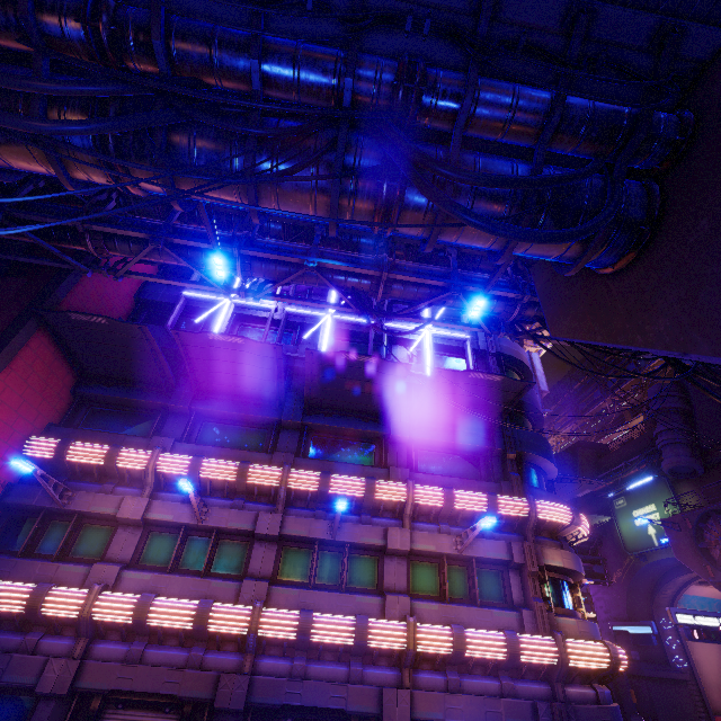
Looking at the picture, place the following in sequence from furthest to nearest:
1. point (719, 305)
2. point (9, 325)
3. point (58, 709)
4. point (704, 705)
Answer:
point (704, 705)
point (9, 325)
point (58, 709)
point (719, 305)

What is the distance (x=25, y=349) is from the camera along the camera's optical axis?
43.1 feet

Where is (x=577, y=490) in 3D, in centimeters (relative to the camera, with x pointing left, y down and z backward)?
(-1373, 824, -2283)

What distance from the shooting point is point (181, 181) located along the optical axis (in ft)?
21.8

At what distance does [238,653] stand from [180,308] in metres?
15.4

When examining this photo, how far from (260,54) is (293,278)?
24.5 ft

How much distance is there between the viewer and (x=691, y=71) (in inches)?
246

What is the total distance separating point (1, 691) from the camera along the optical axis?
10570 mm

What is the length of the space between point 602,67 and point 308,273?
9.06 metres

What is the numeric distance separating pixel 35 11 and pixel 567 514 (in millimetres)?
20632

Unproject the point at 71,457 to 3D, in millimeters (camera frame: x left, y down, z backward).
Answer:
(11059, 3729, -13797)

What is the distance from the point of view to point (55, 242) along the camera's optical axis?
40.9 ft

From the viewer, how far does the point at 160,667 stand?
10.9 m

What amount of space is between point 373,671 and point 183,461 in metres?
9.93

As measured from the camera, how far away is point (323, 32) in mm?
6215

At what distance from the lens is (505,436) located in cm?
1708

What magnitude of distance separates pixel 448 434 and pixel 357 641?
29.2ft

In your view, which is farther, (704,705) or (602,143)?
(704,705)

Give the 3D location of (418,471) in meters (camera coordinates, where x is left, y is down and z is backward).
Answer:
(-2.63, 5.03, -16.34)

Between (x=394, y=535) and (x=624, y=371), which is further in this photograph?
(x=394, y=535)

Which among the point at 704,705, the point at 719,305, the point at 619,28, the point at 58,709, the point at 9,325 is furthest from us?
the point at 704,705

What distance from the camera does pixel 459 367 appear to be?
20.5 m

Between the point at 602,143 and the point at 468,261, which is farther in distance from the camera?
the point at 468,261
